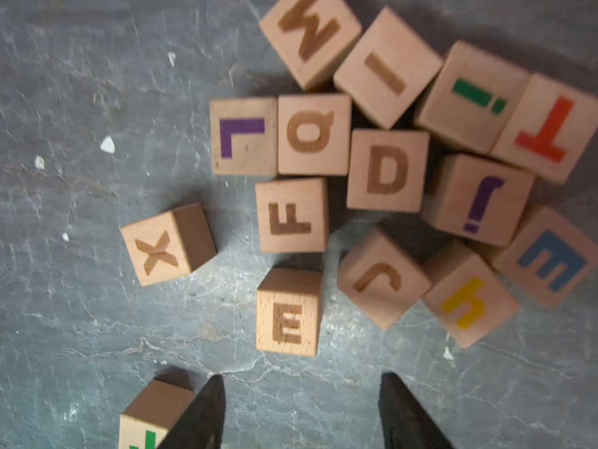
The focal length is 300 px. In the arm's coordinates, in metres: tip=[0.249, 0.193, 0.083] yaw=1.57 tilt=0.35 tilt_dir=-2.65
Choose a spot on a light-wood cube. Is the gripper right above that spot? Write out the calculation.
Light-wood cube: at (391, 65)
Going straight down, the gripper lands at: (318, 326)
Error right in the picture ≈ 0.028 m
Error up in the picture ≈ 0.105 m
Picture right, in the arm's axes = (cos(yaw), sin(yaw)) = (cos(1.57), sin(1.57)) = (0.001, 1.000)
Picture up, in the arm's axes = (-sin(yaw), cos(yaw)) = (-1.000, 0.001)
Move = error right * picture right + error up * picture up = 0.028 * (0.001, 1.000) + 0.105 * (-1.000, 0.001) = (-0.105, 0.028) m
Target = tip + move = (0.249, 0.193) + (-0.105, 0.028) = (0.144, 0.221) m
Distance to move = sqrt((-0.105)^2 + 0.028^2) = 0.109 m
Lined up (within 0.02 m)? 0.109 >= 0.02, so no
